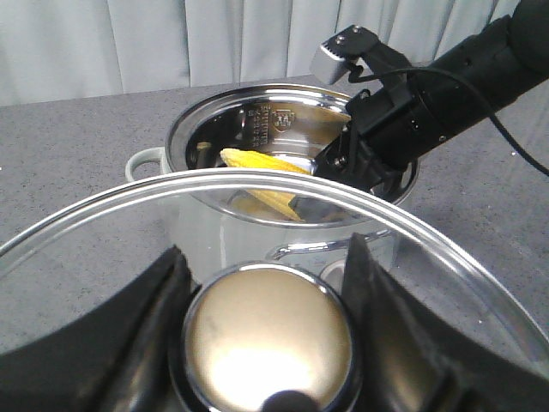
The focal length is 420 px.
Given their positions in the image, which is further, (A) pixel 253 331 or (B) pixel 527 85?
(B) pixel 527 85

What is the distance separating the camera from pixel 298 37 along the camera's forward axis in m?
0.785

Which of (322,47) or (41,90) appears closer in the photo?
(322,47)

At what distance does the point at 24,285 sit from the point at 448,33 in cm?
89.4

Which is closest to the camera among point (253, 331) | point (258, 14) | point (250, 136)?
point (253, 331)

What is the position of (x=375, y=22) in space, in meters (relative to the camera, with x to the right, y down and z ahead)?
(0.195, -0.321, 0.828)

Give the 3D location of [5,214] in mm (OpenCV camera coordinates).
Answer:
(-312, 31, 490)

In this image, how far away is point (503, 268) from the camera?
18.43 inches

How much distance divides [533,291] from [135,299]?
47.5 cm

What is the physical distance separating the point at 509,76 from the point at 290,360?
10.09 inches

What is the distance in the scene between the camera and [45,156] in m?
0.578

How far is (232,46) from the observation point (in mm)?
747

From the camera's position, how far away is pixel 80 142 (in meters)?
0.609

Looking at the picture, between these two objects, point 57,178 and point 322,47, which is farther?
point 57,178

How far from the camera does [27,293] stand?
40.5 cm

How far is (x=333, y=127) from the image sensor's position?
0.483m

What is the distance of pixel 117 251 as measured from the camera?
44.7 cm

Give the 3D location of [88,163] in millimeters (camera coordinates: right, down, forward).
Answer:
(-252, -32, 572)

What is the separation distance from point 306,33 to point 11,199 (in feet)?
1.819

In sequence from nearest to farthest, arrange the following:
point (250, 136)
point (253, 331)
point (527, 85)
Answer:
point (253, 331) < point (527, 85) < point (250, 136)

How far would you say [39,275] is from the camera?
1.388 ft

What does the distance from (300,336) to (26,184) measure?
542mm

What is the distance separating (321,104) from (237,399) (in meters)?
0.425
